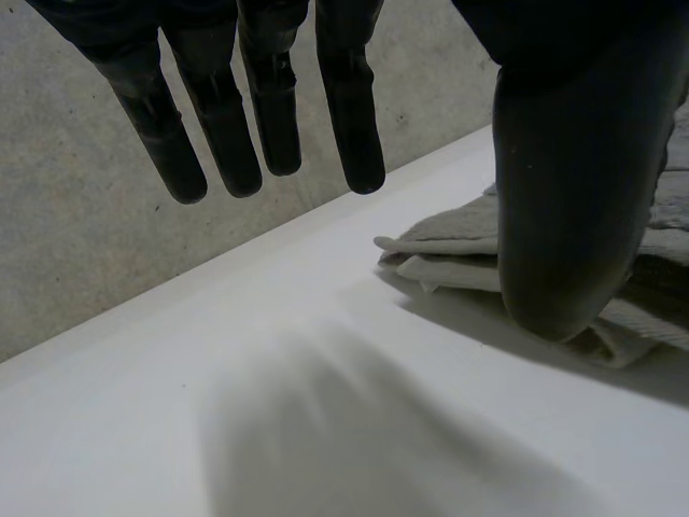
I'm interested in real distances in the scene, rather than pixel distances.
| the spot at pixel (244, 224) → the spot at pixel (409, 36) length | 415 millimetres |
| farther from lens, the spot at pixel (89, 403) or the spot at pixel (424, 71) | The spot at pixel (424, 71) |
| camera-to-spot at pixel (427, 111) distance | 737 millimetres |
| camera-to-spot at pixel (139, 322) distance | 459 millimetres |
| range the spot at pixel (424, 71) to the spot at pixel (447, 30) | 84 millimetres |
